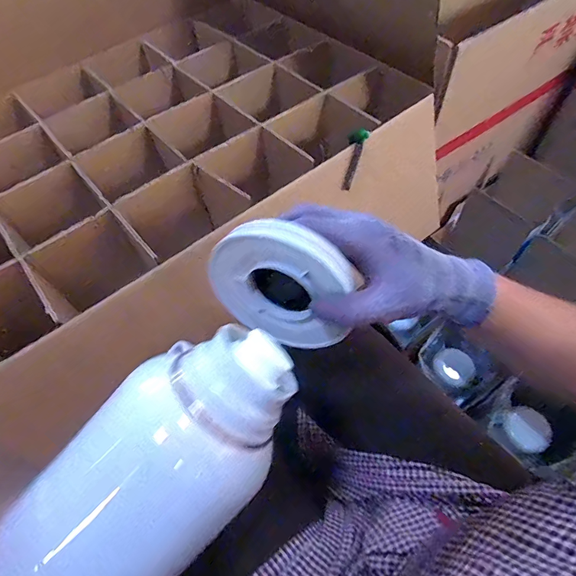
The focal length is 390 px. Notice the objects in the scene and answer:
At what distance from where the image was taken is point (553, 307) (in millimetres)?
340

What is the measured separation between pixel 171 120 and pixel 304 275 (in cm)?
38.5

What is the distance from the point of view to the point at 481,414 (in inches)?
26.21

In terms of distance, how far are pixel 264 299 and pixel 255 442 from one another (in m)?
0.129

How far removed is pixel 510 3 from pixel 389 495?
4.048ft

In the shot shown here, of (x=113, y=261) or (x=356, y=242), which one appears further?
(x=113, y=261)

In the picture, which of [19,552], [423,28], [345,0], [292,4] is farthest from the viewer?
[292,4]

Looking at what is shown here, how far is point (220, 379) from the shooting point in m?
0.249

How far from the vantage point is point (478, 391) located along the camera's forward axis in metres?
0.674

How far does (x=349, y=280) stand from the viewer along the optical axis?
11.15 inches

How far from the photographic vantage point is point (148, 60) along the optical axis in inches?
27.53

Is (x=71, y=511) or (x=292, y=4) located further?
(x=292, y=4)

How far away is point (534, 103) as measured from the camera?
0.715 meters

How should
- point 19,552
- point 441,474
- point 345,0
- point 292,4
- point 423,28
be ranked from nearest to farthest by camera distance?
point 19,552 < point 441,474 < point 423,28 < point 345,0 < point 292,4

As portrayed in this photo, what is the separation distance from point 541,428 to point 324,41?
73.8 cm

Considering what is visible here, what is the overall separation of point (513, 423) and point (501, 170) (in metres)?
0.485

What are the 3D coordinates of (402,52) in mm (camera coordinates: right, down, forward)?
(163, -335, 548)

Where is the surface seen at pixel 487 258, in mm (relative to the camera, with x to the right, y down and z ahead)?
(427, -64, 826)

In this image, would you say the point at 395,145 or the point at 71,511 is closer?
the point at 71,511

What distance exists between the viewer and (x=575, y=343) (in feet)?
1.074

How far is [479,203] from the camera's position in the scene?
2.613 ft

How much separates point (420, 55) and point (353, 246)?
395mm

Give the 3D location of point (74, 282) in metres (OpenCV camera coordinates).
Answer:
(-0.296, -0.008, 0.534)
